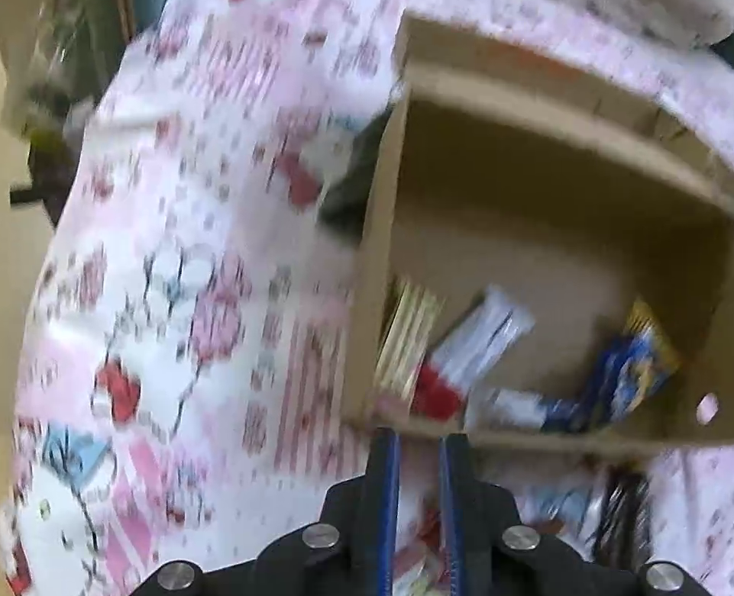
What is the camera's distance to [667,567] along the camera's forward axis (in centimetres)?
6.1

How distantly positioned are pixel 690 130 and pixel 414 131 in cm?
29.6

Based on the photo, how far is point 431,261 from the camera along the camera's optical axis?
33.6 cm

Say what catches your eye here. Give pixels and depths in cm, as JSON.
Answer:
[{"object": "bedspread", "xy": [185, 265], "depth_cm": 32.0}, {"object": "dark snack pack", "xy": [625, 510], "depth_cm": 28.2}, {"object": "open cardboard box", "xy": [567, 197], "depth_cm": 32.2}]

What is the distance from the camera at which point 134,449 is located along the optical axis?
252 millimetres

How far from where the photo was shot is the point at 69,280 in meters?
0.308

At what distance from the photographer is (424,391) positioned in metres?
0.298

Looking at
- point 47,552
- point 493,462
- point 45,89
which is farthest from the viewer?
point 45,89

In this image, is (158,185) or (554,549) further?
(158,185)

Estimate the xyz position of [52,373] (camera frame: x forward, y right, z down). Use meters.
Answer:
(0.270, -0.219, 0.047)

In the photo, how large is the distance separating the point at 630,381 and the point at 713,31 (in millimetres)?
1040

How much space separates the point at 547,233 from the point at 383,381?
18.6cm

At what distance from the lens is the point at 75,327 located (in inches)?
11.35

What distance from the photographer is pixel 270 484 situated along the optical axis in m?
0.262

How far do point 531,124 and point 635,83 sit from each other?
0.532m

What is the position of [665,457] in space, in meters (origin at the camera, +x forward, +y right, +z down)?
(0.321, 0.248, 0.132)

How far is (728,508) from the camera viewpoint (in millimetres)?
292

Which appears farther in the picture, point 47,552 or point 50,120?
point 50,120
